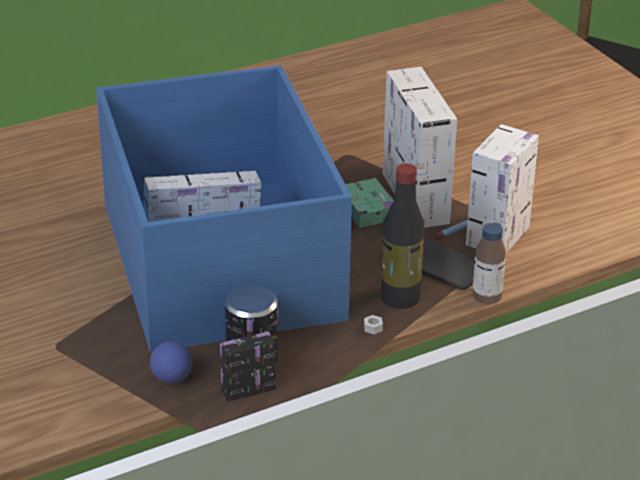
From the viewpoint, the spot at pixel (155,66) is farther than the bottle at (489,265) by approximately two hundred twenty-nine centimetres.
Seen from the camera, the box at (420,140) lies at a depth of two hundred fifty-seven centimetres.
As far as I can tell, the nut at (373,324) is two hundred forty-six centimetres from the camera.
The spot at pixel (429,141) lies at roughly two hundred fifty-eight centimetres from the camera.
The distance separating the nut at (373,324) and the box at (420,140) is roughly thirty-one centimetres.
Along the camera's viewing axis, the spot at pixel (248,341) is two hundred twenty-nine centimetres out.
The real-world distance between the bottle at (489,265) and the spot at pixel (429,141) is approximately twenty-four centimetres.
The estimated depth of the spot at pixel (318,106) from the camera is two hundred ninety-nine centimetres.
